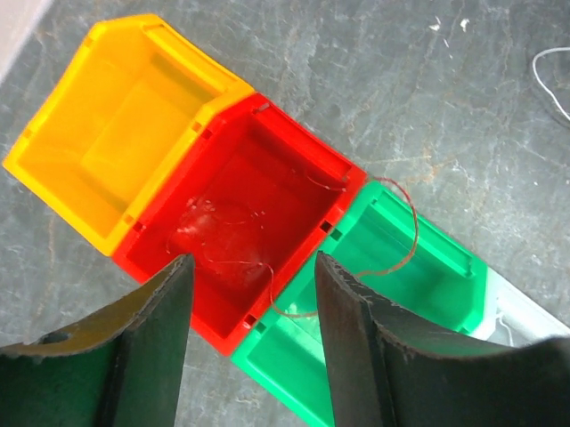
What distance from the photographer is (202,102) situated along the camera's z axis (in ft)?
1.18

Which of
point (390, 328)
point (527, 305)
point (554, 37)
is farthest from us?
point (554, 37)

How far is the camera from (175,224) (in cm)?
34.8

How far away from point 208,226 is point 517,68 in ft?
1.02

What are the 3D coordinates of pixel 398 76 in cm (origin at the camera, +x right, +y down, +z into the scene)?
(10.3, -12.5, 35.6)

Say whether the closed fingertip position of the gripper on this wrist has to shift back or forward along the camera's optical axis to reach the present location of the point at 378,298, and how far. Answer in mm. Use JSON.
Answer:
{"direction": "back", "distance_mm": 47}

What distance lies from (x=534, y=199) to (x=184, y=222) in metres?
0.32

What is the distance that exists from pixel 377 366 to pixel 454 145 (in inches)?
12.76

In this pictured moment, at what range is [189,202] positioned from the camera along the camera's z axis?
0.34 meters

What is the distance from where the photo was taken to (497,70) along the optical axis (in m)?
0.35

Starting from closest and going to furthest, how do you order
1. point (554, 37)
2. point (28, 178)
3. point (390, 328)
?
point (390, 328)
point (28, 178)
point (554, 37)

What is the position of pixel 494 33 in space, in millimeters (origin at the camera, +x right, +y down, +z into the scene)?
(186, -161, 352)

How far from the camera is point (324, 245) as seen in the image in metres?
0.28

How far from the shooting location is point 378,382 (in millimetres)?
73

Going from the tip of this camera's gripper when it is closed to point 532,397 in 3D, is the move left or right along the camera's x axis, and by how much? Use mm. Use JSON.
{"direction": "right", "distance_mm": 36}

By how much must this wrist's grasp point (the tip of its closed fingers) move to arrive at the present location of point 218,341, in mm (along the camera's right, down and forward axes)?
(-38, 77, 137)

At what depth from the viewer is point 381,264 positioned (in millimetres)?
357

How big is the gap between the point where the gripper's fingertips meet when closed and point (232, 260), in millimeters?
220

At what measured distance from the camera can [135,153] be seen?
1.199ft

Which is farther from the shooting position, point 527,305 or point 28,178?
point 527,305

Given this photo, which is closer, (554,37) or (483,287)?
(483,287)

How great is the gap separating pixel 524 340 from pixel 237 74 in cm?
34.5

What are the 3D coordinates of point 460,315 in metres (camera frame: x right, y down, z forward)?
(0.126, 0.074, 0.284)

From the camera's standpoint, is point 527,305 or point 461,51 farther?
point 461,51

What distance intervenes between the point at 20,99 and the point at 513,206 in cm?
48.9

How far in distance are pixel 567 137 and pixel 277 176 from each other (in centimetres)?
25.6

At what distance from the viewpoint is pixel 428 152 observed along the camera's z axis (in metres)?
0.36
